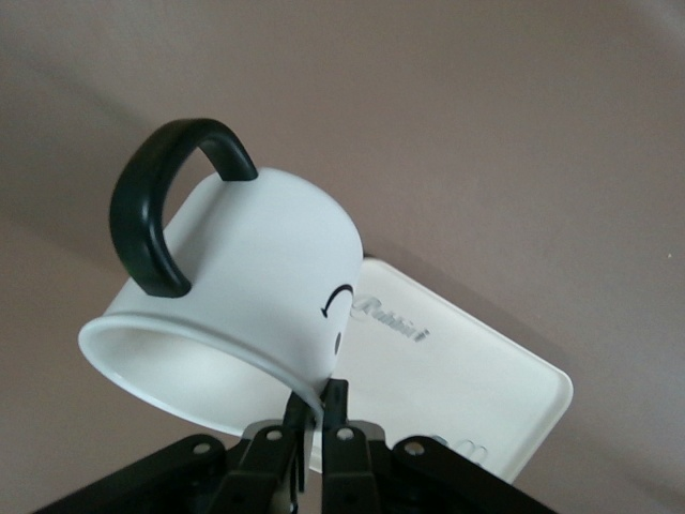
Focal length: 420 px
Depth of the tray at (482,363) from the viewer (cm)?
43.8 cm

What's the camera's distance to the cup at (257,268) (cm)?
14.1 cm

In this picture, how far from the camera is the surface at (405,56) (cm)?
35.7 cm

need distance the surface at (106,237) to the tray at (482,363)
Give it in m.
0.381 m

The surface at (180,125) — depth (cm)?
11.7 cm

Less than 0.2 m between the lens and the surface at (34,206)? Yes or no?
no

